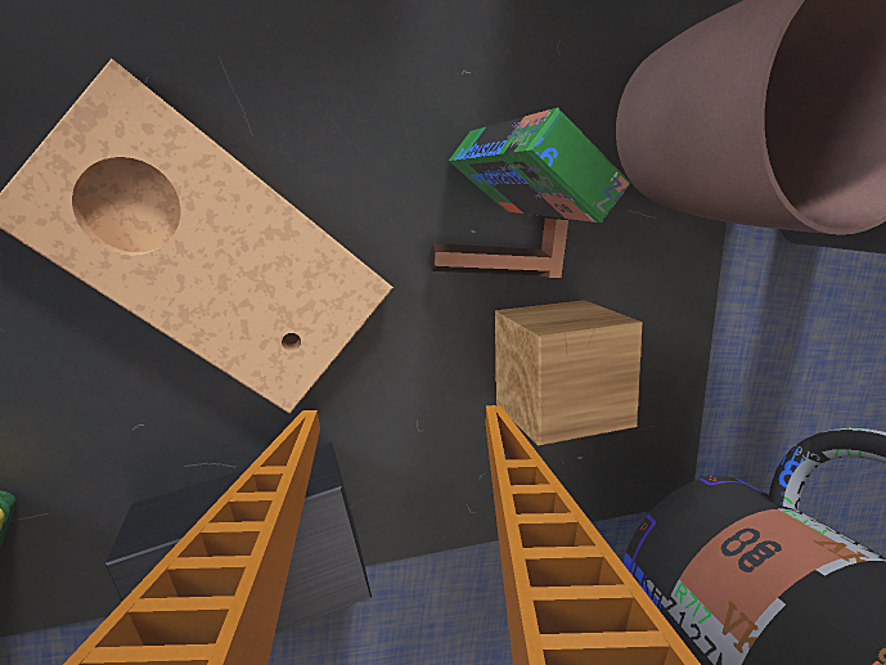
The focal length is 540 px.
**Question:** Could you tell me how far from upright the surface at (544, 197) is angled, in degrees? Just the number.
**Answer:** 0

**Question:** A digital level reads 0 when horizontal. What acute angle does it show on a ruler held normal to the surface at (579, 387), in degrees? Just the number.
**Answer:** 90

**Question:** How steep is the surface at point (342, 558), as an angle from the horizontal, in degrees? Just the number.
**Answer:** 0

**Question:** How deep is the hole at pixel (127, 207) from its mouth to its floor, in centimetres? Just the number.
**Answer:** 0.6

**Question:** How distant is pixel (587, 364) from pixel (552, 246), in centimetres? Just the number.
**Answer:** 4.1

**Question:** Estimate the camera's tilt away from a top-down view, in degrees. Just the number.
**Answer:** 22

